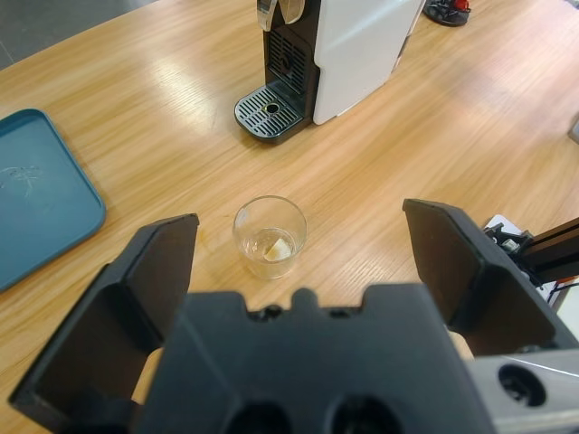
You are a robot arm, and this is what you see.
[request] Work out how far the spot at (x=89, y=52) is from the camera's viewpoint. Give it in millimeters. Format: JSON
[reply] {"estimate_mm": 437}
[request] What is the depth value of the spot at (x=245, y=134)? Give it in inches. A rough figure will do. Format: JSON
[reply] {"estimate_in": 16}
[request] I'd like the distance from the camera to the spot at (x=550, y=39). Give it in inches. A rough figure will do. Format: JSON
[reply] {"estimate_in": 23}
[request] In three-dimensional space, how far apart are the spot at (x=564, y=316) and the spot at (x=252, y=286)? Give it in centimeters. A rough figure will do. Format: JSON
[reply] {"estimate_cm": 39}
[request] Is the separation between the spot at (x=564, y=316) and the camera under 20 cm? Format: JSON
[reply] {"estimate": false}
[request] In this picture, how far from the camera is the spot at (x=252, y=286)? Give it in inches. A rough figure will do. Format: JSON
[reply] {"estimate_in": 13}
